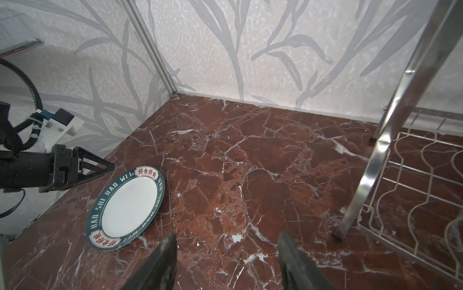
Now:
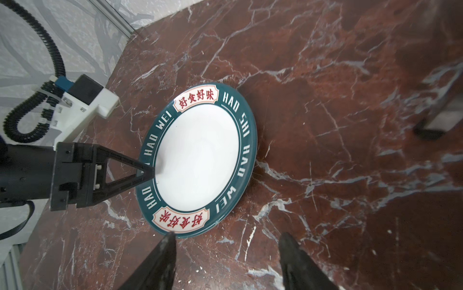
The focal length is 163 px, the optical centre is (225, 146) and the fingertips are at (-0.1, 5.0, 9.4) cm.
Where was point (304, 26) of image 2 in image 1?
[292, 153]
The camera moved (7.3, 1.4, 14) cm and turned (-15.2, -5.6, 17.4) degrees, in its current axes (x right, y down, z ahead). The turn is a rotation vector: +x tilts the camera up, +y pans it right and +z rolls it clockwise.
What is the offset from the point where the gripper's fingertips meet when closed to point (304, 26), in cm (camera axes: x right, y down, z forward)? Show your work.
Same point in image 1: (292, 153)
Lens distortion: small, but non-square pixels can throw off triangulation
Depth by eye ≈ 22.4 cm
Right of the camera ≈ 11.0 cm
Down from the camera ≈ -15.5 cm
Offset = (right, down, depth) − fingertips = (11.0, -15.5, 22.4) − (-0.1, 5.0, 9.4) = (11.1, -20.5, 13.0) cm
Between the fingers? no
